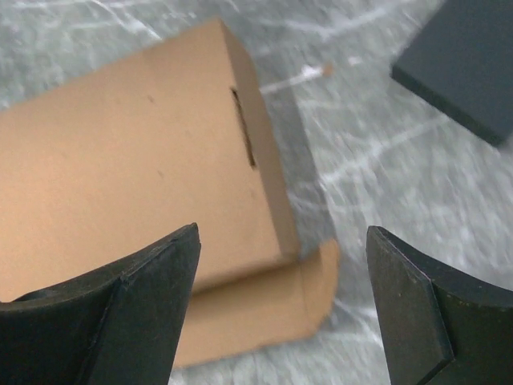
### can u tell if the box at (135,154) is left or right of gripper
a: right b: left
b

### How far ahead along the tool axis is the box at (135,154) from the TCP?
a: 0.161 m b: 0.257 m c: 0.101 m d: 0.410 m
c

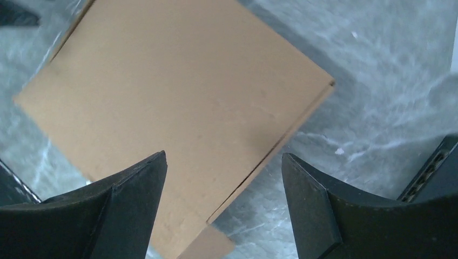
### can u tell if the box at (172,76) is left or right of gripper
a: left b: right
a

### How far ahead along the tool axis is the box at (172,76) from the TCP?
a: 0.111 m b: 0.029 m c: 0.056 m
a

